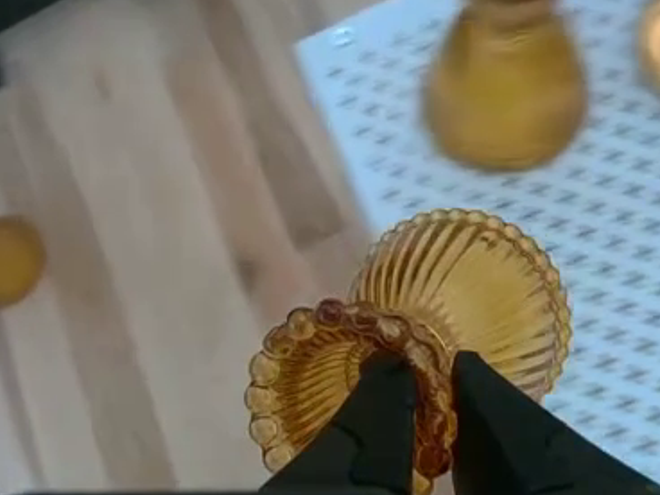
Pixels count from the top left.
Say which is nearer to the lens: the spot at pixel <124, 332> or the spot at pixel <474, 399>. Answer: the spot at pixel <474, 399>
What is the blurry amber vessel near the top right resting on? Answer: It is resting on a white surface patterned with rows of small dark marks.
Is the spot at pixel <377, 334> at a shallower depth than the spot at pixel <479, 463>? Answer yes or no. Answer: no
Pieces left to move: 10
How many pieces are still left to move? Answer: 10 pieces
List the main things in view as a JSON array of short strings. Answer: ["ribbed amber glass piece with a beaded rim held at the gripper", "second ribbed amber glass piece with a scalloped rim", "blurry amber vessel", "rounded amber object at the left edge", "partly visible amber object at the top right edge", "white patterned surface", "wood-look plank surface", "black gripper fingers"]
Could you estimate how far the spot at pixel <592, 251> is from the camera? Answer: 217 mm
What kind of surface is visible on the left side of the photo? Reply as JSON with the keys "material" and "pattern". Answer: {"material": "wood or wood-look", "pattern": "planks in light and darker brown tones"}
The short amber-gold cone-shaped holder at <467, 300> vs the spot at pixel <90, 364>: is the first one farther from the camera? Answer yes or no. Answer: no
